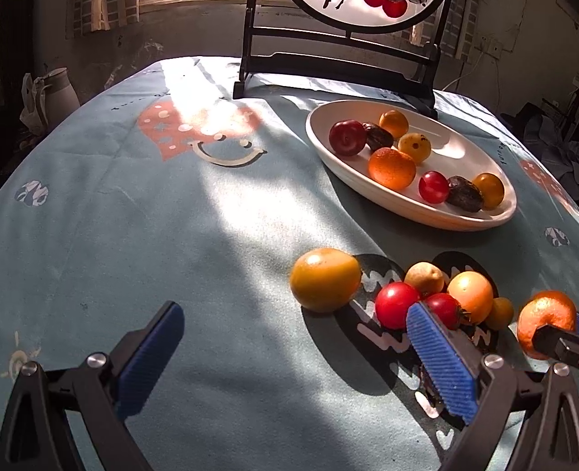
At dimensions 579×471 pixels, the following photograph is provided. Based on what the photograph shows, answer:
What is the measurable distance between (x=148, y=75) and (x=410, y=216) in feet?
1.764

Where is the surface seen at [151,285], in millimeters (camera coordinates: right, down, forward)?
(-90, 33, 164)

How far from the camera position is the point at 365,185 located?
0.209 metres

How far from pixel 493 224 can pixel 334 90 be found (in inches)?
15.65

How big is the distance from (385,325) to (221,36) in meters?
1.111

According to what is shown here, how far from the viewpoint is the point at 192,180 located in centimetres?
23.4

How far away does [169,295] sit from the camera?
0.161m

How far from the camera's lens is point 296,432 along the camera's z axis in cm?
11.6

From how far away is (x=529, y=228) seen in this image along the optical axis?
25.0 cm

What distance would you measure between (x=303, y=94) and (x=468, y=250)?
1.134 feet

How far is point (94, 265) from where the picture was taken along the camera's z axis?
16.3 centimetres

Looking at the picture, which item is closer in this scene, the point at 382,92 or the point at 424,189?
the point at 424,189

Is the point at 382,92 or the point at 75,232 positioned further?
the point at 382,92

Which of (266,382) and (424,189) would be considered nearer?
(266,382)

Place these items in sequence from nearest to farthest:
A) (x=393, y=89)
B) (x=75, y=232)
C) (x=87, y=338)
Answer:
(x=87, y=338) → (x=75, y=232) → (x=393, y=89)

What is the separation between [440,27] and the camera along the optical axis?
0.350 metres

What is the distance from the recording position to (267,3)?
2.508 ft

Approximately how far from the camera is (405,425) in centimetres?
12.0

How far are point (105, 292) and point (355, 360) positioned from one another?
6.48 inches

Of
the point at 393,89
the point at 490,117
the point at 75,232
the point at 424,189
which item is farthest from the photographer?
the point at 490,117

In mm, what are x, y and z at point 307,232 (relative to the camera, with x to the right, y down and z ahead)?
(13, -2, 210)

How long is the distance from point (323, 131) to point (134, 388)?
0.969 feet

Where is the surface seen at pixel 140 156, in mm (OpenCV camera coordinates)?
(-153, -79, 247)
